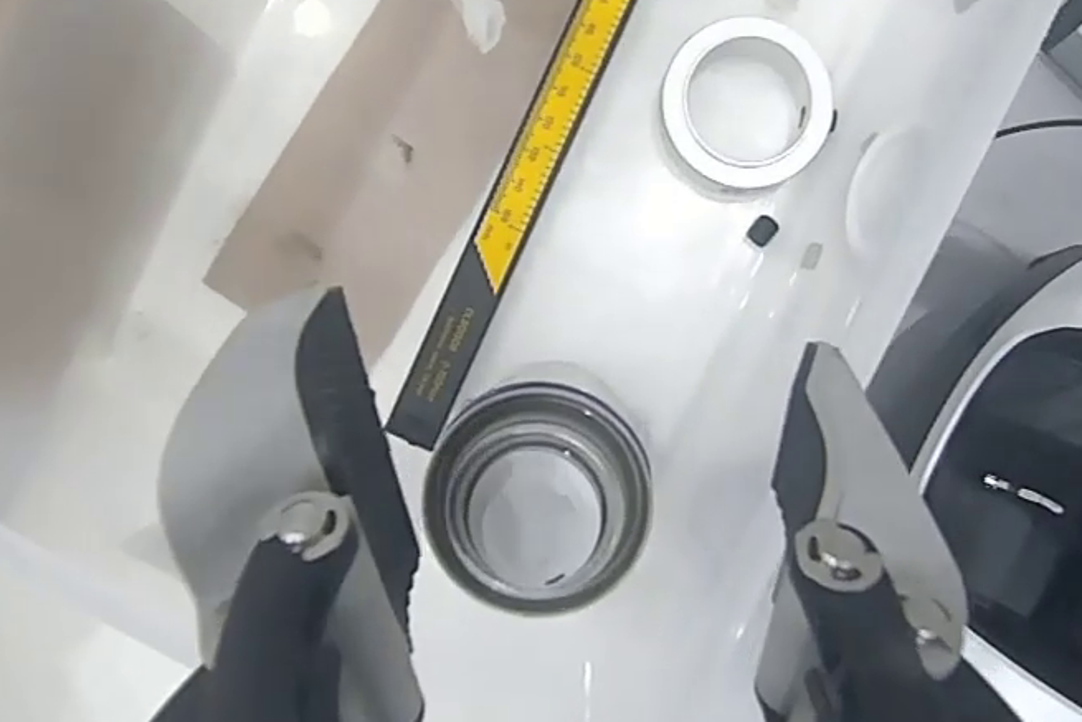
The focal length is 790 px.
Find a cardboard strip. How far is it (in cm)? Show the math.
Pixel: (403, 139)
Edges: (380, 1), (532, 97)
Apparent size = sqrt((532 - 380)^2 + (97 - 1)^2) = 180 px
Actual size: about 5.6 cm
Depth = focal length * actual size / apparent size = 790 * 5.6 / 180 = 24.6 cm
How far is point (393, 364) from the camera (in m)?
0.240
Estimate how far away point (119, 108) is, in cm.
20.8
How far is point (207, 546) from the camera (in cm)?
10.0
